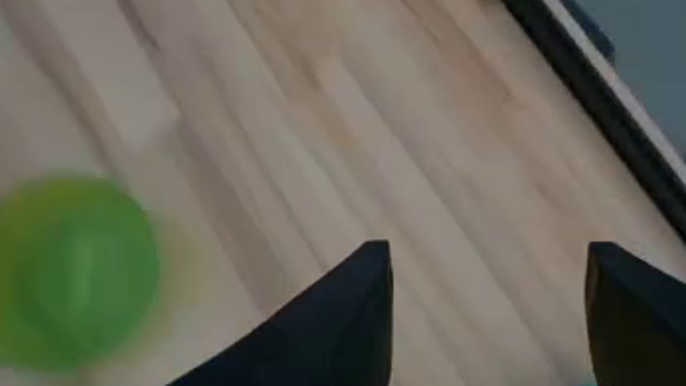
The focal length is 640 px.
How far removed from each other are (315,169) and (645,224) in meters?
0.241

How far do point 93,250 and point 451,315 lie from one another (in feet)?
0.793

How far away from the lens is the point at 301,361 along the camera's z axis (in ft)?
0.219

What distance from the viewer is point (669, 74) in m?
1.333

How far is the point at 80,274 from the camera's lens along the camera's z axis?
1.472 ft

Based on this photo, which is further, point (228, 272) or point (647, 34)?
point (647, 34)

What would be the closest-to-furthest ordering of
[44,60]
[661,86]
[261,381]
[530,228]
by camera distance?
[261,381]
[530,228]
[44,60]
[661,86]

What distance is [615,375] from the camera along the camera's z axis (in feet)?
0.295

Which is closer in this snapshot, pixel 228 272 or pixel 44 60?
pixel 228 272

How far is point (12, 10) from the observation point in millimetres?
497

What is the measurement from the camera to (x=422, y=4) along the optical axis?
48.9 cm

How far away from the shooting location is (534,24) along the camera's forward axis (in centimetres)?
47.2

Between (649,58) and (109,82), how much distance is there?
1.226 meters

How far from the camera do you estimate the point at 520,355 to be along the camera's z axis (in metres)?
0.426

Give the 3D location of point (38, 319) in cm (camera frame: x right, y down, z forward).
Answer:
(-19.2, 8.0, 44.3)

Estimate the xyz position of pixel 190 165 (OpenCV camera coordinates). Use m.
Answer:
(-0.104, -0.020, 0.465)

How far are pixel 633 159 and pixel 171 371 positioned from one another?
34.8cm

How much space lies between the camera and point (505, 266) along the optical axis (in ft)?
1.445

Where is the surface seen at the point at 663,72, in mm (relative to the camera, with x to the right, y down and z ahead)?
(709, -266, 1334)

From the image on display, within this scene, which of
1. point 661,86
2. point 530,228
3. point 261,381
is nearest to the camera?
point 261,381

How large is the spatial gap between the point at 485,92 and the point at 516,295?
0.151 meters

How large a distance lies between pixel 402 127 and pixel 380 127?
16 millimetres

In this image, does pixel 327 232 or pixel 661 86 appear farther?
pixel 661 86
